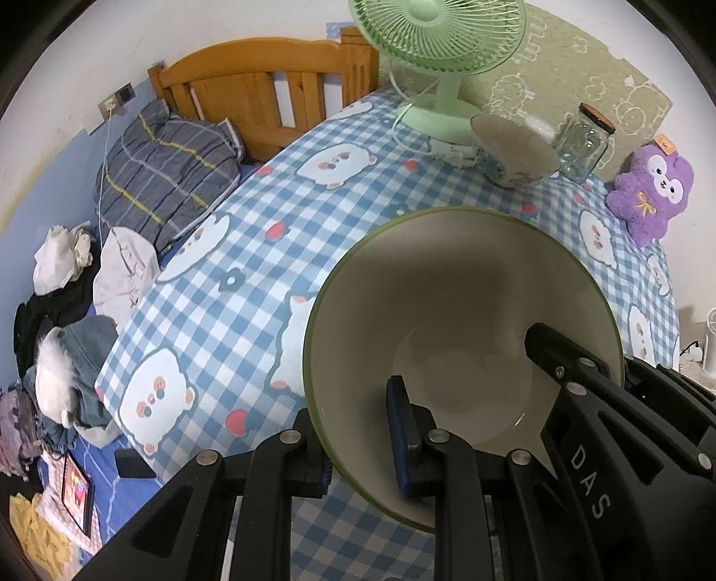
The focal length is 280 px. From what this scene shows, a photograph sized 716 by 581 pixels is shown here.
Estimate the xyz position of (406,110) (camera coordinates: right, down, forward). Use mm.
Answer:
(73, -329, 354)

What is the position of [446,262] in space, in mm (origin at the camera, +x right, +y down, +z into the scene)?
(40, -24, 124)

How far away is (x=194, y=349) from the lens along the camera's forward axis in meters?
0.215

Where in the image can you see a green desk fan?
[439, 40]

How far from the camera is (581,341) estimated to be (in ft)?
0.321

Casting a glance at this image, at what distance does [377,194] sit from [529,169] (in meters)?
0.179

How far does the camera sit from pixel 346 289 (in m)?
0.108

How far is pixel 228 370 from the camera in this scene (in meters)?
0.210

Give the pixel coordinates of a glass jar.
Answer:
[581,143]

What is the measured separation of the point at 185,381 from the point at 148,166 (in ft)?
2.626

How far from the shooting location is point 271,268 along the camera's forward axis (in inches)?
9.79

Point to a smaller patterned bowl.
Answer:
(514, 154)

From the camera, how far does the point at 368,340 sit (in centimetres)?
11.9

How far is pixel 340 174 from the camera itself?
302mm

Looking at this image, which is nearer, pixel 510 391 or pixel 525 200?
pixel 510 391

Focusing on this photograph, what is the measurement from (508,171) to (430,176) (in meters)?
0.099

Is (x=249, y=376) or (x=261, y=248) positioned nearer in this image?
(x=249, y=376)

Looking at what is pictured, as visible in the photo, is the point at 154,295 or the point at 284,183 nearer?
the point at 154,295

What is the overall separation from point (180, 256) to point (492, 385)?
0.313 m

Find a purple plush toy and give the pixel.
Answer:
(648,188)

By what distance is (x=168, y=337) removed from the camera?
21.7 centimetres
